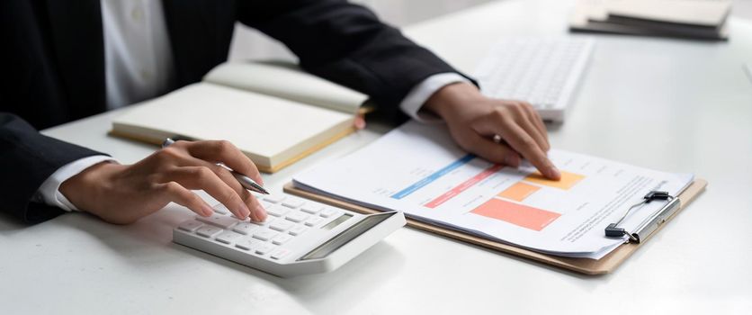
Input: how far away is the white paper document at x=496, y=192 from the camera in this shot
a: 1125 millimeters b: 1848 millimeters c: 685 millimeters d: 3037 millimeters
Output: a: 1125 millimeters
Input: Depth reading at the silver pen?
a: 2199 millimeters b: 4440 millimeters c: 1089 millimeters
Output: c: 1089 millimeters
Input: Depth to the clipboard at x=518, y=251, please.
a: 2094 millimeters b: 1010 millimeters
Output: b: 1010 millimeters
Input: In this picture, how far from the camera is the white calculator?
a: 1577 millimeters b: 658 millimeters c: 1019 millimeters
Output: c: 1019 millimeters
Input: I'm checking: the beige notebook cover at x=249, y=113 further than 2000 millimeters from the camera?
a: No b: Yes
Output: a: No
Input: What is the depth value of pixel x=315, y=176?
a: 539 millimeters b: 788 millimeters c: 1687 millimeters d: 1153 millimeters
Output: d: 1153 millimeters
